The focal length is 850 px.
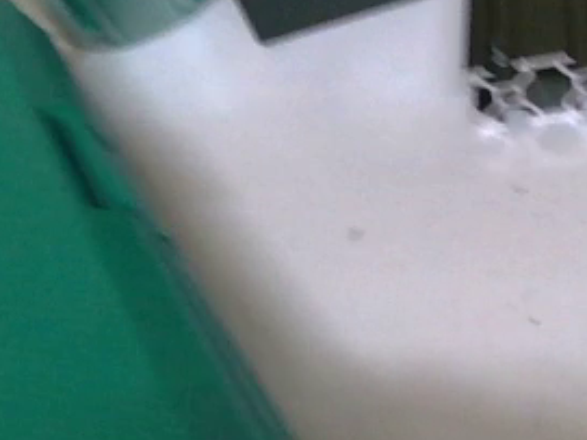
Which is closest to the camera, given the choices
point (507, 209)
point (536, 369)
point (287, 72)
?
point (536, 369)

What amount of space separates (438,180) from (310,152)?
43 mm

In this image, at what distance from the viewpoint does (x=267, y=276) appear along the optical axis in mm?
222

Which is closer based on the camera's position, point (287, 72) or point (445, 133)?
point (445, 133)

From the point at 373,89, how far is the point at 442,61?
22 mm

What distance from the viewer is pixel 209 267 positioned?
0.761 ft

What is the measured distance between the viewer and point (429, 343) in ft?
0.62

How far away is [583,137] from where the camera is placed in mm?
206

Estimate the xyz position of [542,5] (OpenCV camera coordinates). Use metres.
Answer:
(0.067, -0.058, 0.225)

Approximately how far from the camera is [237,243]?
0.764 feet

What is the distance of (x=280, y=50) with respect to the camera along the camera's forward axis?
0.28 m

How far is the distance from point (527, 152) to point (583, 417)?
0.07 meters

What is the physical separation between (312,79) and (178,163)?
0.05 meters

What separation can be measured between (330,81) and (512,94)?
6.0 cm

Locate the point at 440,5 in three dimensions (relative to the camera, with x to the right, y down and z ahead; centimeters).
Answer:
(4.5, -6.6, 25.8)

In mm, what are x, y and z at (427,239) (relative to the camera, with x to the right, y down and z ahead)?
(33, 5, 206)

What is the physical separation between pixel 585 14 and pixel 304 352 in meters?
0.12

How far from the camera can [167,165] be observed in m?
0.27

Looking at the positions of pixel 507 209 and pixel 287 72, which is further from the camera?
pixel 287 72

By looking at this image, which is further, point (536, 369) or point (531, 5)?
point (531, 5)

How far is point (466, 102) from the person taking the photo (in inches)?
9.10

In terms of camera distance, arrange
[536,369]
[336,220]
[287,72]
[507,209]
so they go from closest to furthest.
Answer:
[536,369] < [507,209] < [336,220] < [287,72]

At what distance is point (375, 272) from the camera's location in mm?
208
